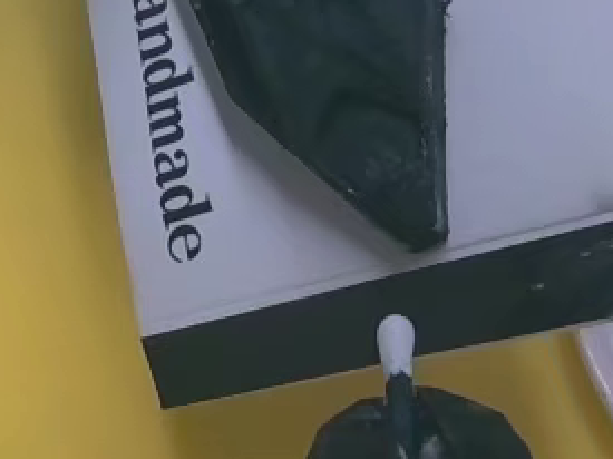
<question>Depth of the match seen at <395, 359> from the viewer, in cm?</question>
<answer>The match seen at <395, 359> sits about 10.9 cm away.</answer>
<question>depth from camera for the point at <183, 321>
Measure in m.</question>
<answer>0.122 m.</answer>
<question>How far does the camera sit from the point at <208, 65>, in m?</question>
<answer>Roughly 0.125 m from the viewpoint.</answer>
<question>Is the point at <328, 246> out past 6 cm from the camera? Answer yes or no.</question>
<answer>yes</answer>
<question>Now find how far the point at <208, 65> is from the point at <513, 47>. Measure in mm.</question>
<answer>Straight line: 42 mm.</answer>
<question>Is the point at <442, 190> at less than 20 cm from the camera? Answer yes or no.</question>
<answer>yes</answer>
